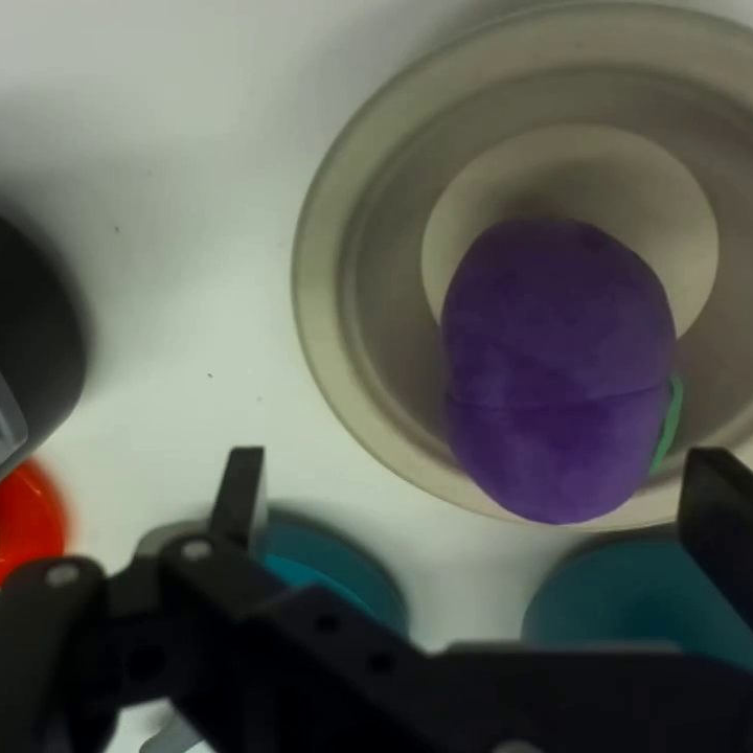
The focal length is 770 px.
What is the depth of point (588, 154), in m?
0.22
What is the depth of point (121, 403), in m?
0.32
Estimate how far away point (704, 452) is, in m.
0.15
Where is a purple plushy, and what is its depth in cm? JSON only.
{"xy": [558, 336], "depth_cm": 18.7}
